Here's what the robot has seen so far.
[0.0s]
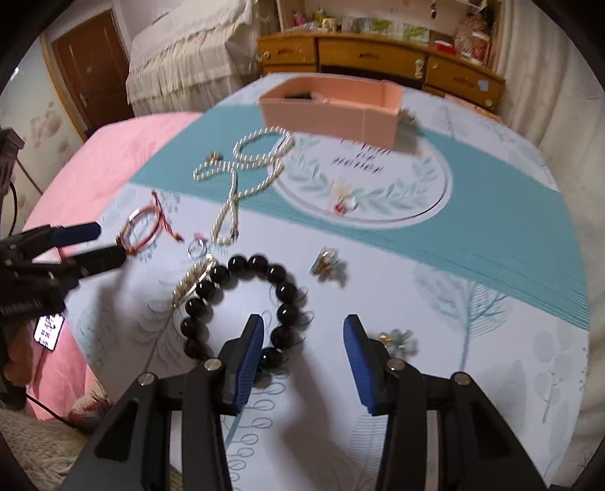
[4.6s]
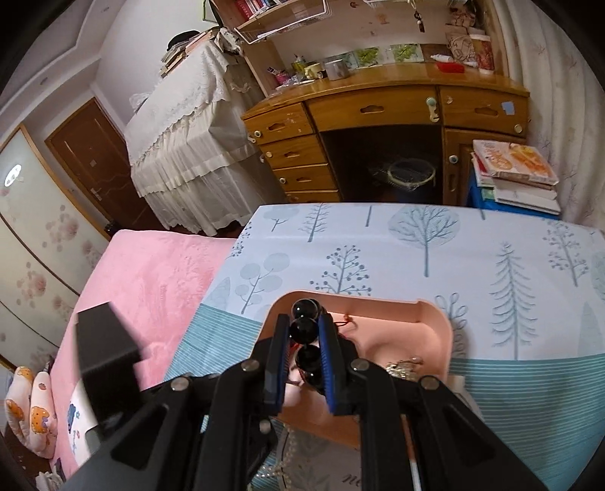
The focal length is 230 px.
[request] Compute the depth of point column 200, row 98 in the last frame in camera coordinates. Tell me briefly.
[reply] Estimated at 87.7 centimeters.
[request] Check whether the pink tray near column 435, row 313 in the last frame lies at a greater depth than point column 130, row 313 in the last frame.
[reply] no
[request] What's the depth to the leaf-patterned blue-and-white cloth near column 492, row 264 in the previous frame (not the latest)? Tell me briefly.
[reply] 14.9 centimeters, roughly.
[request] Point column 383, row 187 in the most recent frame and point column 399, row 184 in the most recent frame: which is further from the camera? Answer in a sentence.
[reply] I think point column 383, row 187 in the most recent frame.
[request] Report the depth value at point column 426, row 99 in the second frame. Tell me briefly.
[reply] Close to 53.9 centimeters.
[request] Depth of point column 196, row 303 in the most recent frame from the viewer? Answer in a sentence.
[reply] I'd estimate 53.8 centimeters.
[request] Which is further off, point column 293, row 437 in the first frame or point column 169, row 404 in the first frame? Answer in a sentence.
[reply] Point column 293, row 437 in the first frame sits farther back.
